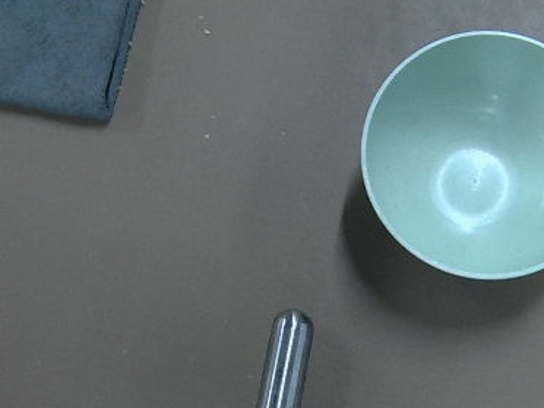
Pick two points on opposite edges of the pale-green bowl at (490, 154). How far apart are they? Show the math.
True size ≈ 13.2 cm
Edge pixels: (489, 31), (489, 278)
Size in the image = 278 − 31 = 247 px
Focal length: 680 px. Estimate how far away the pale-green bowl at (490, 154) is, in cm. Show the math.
Distance from the camera = focal length × true size / size in the image = 680 × 13.2 / 247 = 36.3 cm
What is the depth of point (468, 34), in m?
0.361
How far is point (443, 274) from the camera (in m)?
0.401
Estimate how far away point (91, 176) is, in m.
0.412
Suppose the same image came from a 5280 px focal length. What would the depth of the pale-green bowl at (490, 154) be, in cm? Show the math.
Distance from the camera = focal length × true size / size in the image = 5280 × 13.2 / 247 = 282.2 cm
